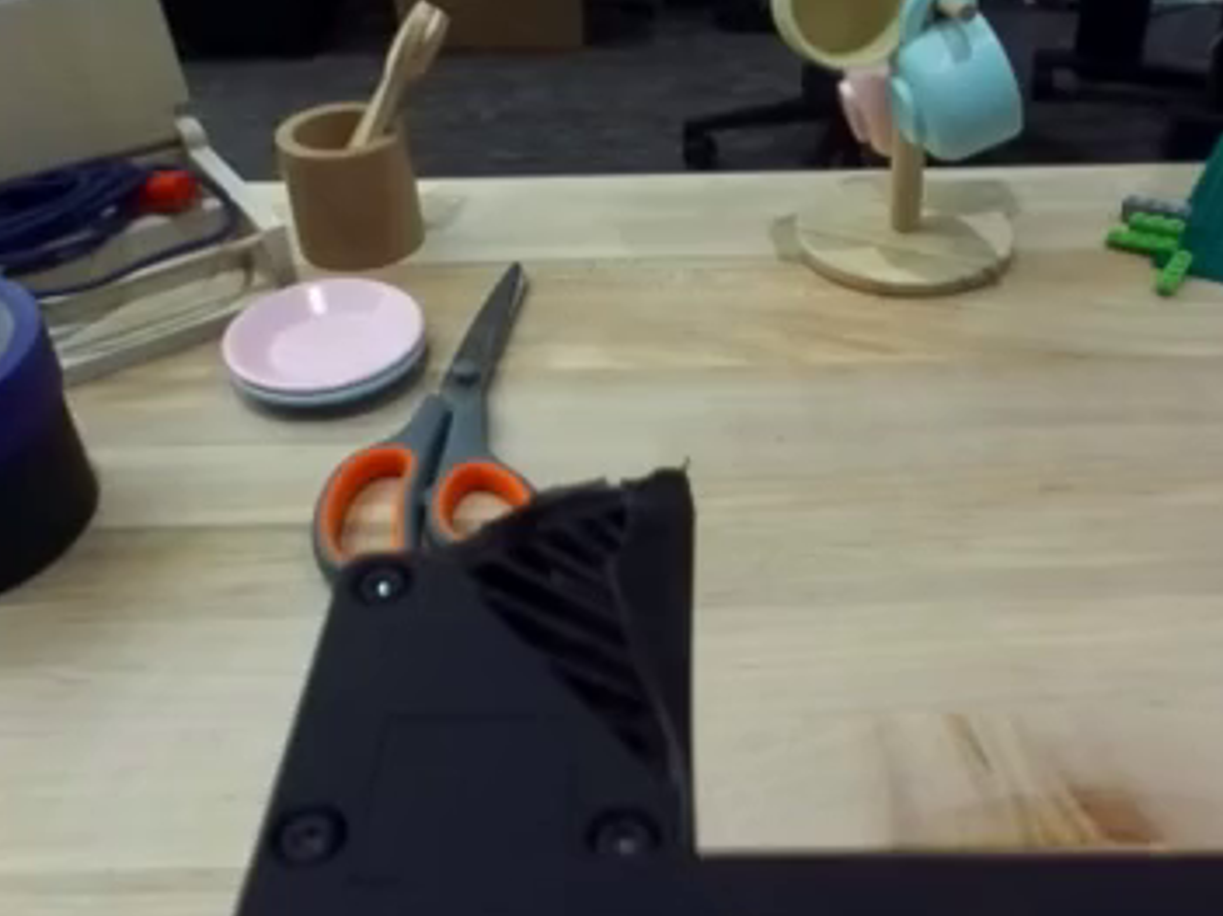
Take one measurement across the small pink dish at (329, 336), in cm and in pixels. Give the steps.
True size ≈ 7.8 cm
Edge pixels: (223, 355), (418, 316)
Apparent size = √((418 - 223)² + (355 - 316)²) = 199 px
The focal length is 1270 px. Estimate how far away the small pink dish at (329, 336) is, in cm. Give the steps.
Depth = focal length × true size / apparent size = 1270 × 7.8 / 199 = 49.8 cm
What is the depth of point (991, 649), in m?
0.394
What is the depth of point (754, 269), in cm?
58.4
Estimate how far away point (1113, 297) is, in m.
0.560
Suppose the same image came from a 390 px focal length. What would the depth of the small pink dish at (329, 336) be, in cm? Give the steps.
Depth = focal length × true size / apparent size = 390 × 7.8 / 199 = 15.3 cm
